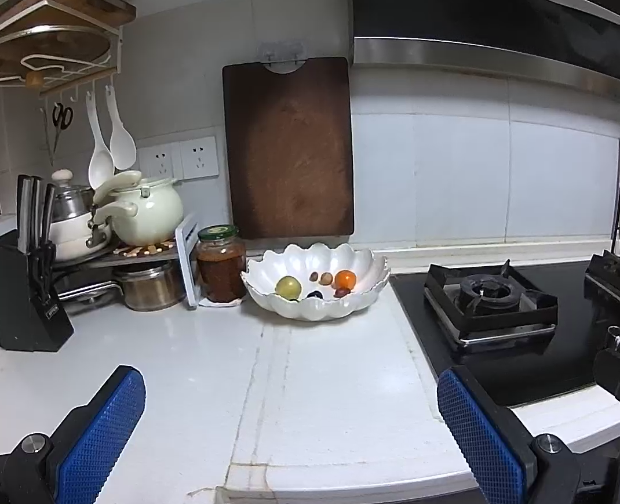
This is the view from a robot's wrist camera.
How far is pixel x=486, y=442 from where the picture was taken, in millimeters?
74 millimeters

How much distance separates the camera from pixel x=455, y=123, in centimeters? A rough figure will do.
73 centimeters

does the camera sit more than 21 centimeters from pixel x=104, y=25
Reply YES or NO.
YES

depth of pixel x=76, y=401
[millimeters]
405 millimeters

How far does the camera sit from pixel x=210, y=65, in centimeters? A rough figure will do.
68 centimeters

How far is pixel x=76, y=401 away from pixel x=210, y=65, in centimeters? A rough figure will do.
70 centimeters

